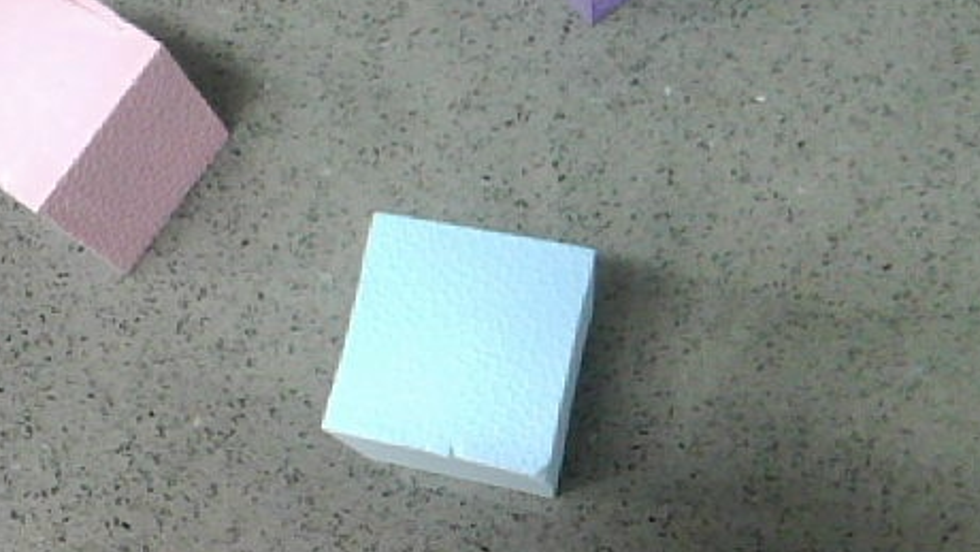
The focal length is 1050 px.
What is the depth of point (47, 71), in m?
0.300
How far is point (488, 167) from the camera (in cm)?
34.0
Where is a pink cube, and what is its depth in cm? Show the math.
Pixel: (39, 88)
Edge pixels: (4, 191), (127, 24)
Span in pixels = √((127 − 4)² + (191 − 24)²) = 207 px
True span ≈ 5.8 cm
Depth = focal length × true span ÷ span in pixels = 1050 × 5.8 ÷ 207 = 29.4 cm
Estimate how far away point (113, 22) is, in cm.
30.1
